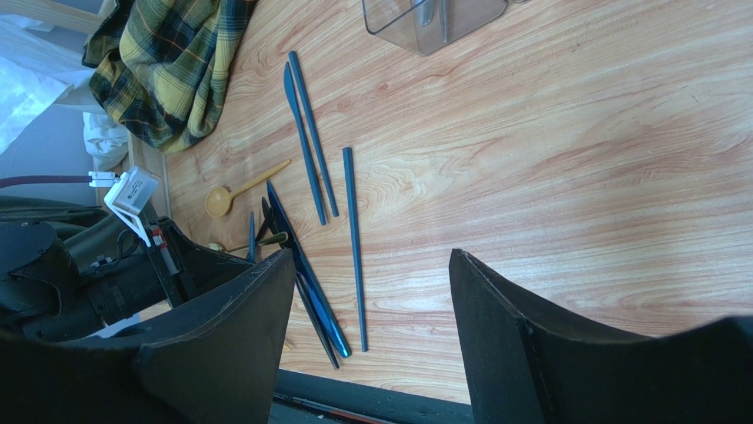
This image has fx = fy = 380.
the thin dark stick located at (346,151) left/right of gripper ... Left.
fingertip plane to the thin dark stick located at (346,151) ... 184 millimeters.
